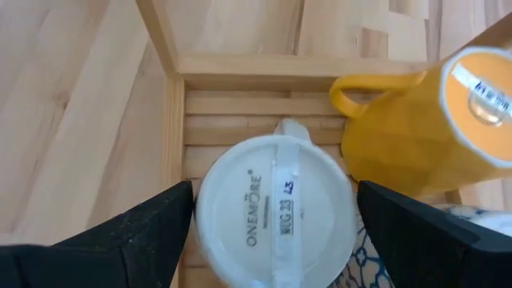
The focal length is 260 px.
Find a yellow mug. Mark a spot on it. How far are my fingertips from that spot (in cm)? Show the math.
Where the fingertips would meet: at (279, 190), depth ≈ 10.9 cm
Yellow mug: at (427, 139), depth ≈ 14.5 cm
Ahead = object depth - fingertip depth = 14.5 - 10.9 = 3.6 cm
Right of the fingertips ≈ 8.7 cm
Down from the fingertips ≈ -2.2 cm
Distance = sqrt(ahead^2 + right^2 + down^2) = sqrt(3.6^2 + 8.7^2 + (-2.2)^2) = 9.7 cm
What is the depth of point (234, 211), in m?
0.098
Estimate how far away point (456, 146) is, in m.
0.134
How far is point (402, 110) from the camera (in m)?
0.159
